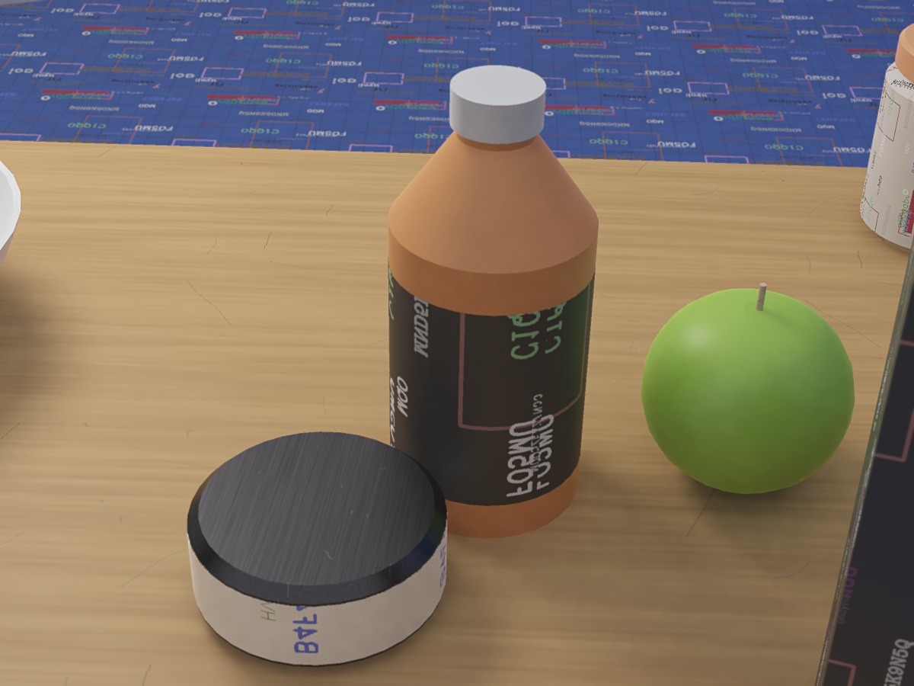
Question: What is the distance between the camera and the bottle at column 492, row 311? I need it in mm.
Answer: 467 mm

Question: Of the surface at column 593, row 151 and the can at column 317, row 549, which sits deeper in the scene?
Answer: The surface at column 593, row 151

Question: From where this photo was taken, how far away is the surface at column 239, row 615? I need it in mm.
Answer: 459 mm

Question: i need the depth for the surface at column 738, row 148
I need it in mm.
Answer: 2852 mm

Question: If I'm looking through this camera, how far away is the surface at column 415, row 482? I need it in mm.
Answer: 491 mm

